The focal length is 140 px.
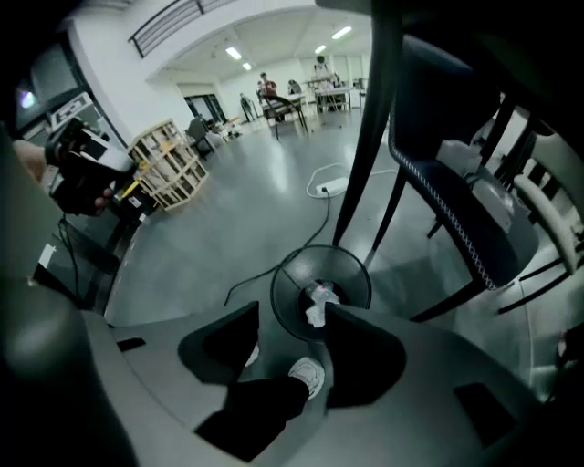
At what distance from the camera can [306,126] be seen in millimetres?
1735

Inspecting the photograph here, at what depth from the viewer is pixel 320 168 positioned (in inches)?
40.95

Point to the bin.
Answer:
[351, 274]

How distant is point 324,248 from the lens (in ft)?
1.211

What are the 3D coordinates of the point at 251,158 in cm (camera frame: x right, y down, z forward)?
(-48.4, -99.4, 156.8)

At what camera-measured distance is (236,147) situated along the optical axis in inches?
84.73

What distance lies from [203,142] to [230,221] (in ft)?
9.210

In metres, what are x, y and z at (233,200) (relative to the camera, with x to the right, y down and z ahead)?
(-0.475, -0.309, 1.090)

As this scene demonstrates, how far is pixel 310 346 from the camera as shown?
0.429m

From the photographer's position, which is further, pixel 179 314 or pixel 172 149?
pixel 172 149

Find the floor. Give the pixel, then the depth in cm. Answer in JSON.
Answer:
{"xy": [228, 227], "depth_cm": 90.2}

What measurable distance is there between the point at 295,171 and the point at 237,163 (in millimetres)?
952

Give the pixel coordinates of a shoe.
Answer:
(308, 374)

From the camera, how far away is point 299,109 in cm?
154.9

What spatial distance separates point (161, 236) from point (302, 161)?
1584mm

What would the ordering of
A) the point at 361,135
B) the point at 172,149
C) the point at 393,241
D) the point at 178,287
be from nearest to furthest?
1. the point at 361,135
2. the point at 393,241
3. the point at 178,287
4. the point at 172,149

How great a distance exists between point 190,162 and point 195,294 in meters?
1.546

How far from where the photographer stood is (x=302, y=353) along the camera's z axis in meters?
0.419

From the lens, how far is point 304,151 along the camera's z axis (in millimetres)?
1301

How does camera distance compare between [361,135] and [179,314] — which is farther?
[179,314]
